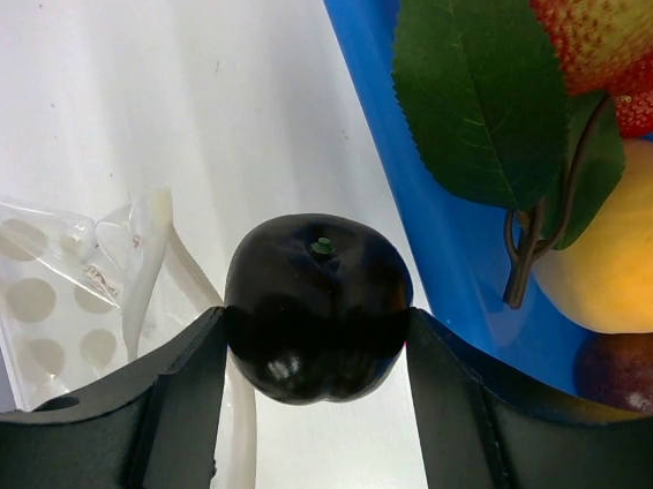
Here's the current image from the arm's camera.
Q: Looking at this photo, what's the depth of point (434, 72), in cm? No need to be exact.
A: Around 11 cm.
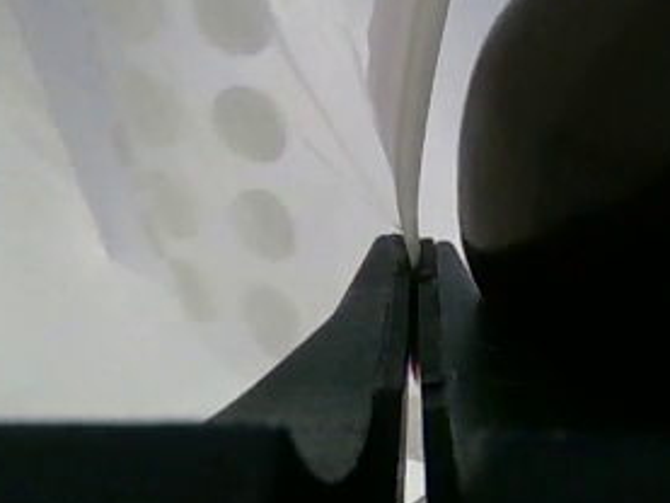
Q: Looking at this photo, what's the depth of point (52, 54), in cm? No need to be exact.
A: Around 25 cm.
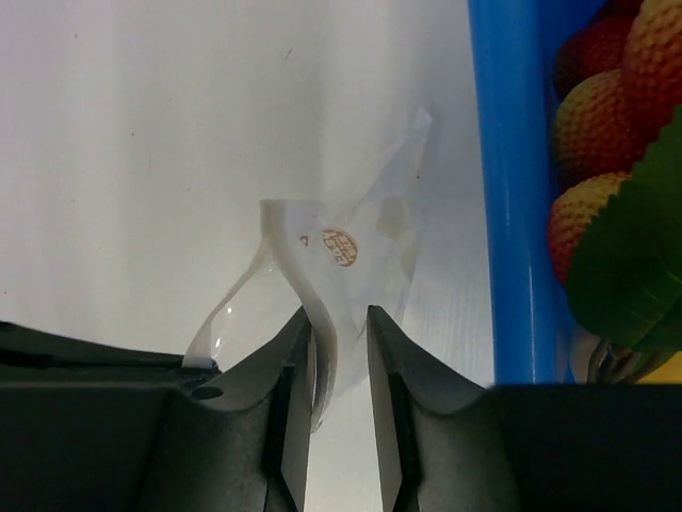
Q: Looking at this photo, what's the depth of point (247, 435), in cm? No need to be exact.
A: Around 5 cm.
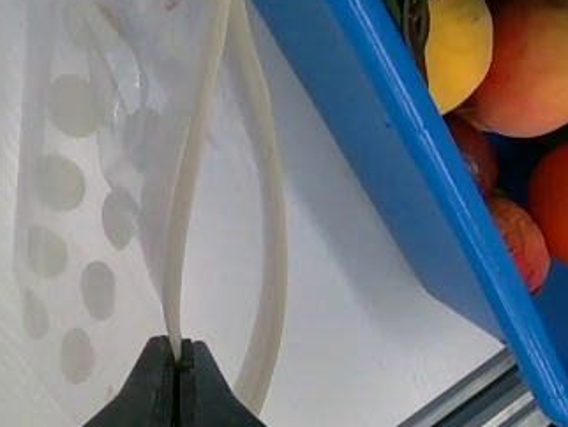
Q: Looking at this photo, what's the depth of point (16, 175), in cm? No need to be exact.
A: Around 31 cm.
